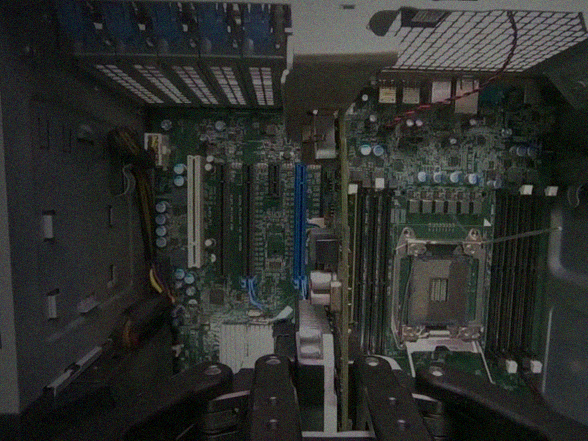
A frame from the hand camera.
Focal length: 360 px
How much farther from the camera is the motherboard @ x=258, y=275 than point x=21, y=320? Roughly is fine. 143 mm
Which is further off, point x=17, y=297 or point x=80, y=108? point x=80, y=108
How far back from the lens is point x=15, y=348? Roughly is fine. 149 mm
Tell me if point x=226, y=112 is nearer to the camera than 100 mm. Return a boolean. false
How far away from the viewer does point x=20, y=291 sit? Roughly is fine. 151 mm
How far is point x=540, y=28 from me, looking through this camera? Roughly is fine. 181 mm
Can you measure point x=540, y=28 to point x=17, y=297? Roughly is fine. 275 mm
